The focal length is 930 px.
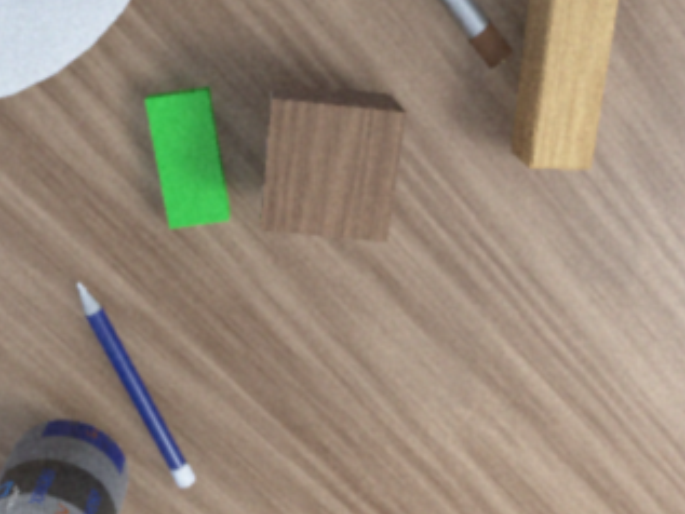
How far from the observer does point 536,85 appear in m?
0.34

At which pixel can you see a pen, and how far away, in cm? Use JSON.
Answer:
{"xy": [137, 389], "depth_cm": 38.6}

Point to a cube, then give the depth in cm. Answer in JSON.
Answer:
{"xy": [331, 163], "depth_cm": 32.4}

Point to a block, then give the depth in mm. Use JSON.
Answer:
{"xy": [189, 156], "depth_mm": 354}

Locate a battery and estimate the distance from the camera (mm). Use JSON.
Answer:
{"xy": [465, 11], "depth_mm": 347}

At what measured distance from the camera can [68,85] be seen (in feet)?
1.16

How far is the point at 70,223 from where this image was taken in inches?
14.59

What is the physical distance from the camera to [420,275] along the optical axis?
0.39 metres
